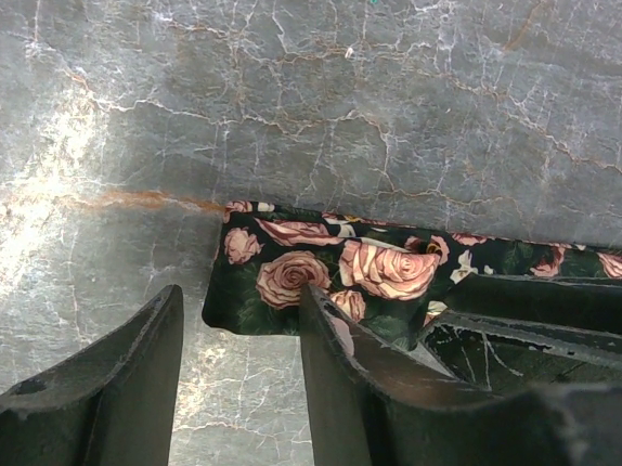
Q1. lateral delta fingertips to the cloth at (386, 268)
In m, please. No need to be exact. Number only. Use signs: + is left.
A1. -0.04

